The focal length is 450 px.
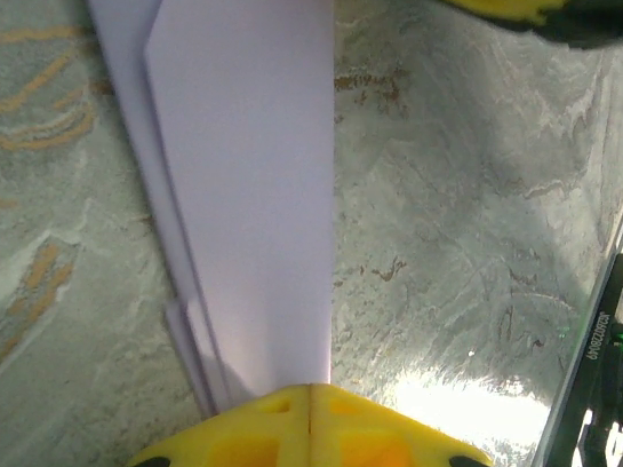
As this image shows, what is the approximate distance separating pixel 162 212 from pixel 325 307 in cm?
4.5

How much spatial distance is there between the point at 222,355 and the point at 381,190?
6.3cm

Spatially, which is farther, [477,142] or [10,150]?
[477,142]

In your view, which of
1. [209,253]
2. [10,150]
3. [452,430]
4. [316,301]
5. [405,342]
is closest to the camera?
[10,150]

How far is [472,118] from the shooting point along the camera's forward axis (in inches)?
6.37

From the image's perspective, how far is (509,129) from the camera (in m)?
0.187

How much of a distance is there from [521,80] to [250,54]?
6.08 inches

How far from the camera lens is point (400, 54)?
128 mm

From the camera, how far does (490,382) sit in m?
0.177

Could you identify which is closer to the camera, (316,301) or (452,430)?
(316,301)

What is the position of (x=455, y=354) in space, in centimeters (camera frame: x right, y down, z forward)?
(4.9, 4.1, 15.4)

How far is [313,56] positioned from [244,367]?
6.8cm

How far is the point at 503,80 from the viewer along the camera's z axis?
0.182m

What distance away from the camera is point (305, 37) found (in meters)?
0.098

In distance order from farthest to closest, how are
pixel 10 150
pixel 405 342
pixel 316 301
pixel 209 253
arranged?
pixel 405 342
pixel 316 301
pixel 209 253
pixel 10 150

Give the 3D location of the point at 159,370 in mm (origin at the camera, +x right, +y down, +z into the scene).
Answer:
(-26, 23, 75)

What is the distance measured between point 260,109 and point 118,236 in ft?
0.123

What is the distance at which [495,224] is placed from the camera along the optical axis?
178 mm

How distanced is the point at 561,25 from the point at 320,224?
2.73 inches

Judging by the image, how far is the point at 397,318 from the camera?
0.419 ft

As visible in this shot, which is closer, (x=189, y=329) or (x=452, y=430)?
(x=189, y=329)

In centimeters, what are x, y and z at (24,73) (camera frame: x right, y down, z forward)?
(-3.9, -2.2, 6.0)

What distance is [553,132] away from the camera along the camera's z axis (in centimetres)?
23.1
